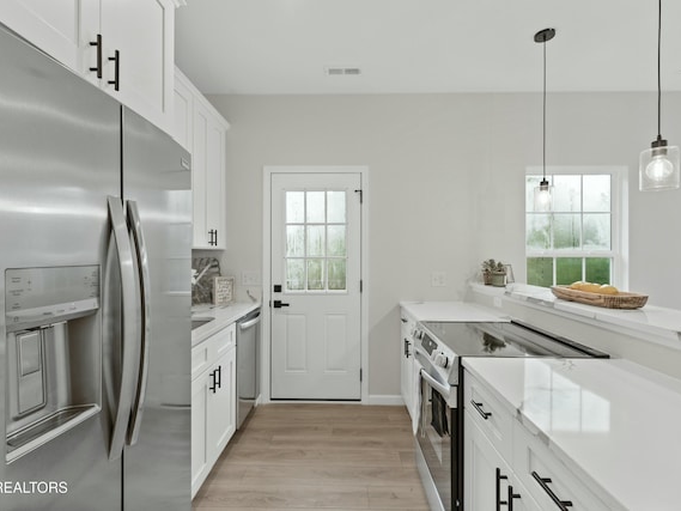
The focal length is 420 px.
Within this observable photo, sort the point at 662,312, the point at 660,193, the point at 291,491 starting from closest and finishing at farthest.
the point at 662,312, the point at 291,491, the point at 660,193

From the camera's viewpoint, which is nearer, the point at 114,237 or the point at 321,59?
the point at 114,237

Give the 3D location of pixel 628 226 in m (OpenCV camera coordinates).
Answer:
(2.47, -0.25, 3.60)

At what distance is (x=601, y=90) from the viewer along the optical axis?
3611mm

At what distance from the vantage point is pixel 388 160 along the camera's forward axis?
12.2 feet

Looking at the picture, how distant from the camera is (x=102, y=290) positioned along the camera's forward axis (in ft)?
3.12

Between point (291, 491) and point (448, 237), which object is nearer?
point (291, 491)

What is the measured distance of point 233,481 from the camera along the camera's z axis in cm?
240

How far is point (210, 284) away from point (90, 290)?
9.06ft

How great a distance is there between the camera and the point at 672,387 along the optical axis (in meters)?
1.32

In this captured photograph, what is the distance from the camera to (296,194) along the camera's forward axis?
3.74m

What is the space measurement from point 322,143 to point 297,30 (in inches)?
44.3

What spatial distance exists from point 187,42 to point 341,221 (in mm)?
1779

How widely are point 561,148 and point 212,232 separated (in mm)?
3049

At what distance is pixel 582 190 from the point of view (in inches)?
147

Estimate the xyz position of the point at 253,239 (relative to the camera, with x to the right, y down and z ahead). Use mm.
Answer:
(-772, -137, 3728)

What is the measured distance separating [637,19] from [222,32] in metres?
2.56

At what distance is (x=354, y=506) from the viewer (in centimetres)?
217

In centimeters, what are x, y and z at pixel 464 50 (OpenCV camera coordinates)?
(87, -143, 295)

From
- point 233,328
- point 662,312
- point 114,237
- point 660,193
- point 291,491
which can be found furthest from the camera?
point 660,193

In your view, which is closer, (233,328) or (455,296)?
(233,328)

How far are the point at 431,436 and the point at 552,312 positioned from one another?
886 millimetres

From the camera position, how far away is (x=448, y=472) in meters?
1.71
